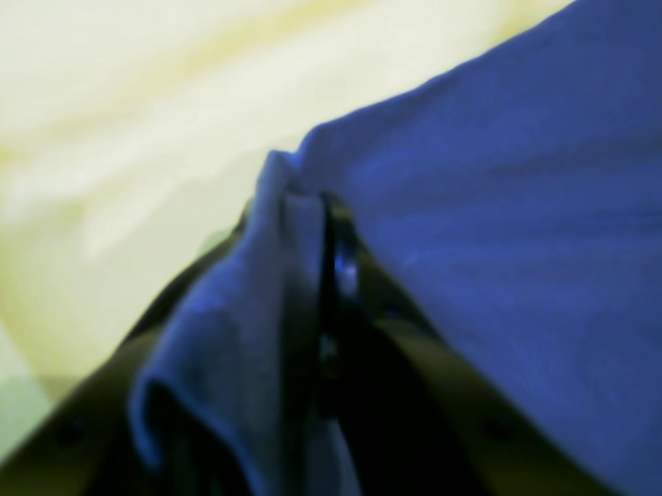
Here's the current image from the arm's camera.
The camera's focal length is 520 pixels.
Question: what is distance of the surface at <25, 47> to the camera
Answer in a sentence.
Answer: The z-distance from the camera to the surface at <25, 47> is 149 millimetres.

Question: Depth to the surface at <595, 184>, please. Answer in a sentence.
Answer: The camera sees the surface at <595, 184> at a depth of 178 millimetres.

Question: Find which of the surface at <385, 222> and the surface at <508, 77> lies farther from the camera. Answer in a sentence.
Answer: From the camera's viewpoint, the farther of the surface at <385, 222> and the surface at <508, 77> is the surface at <508, 77>.

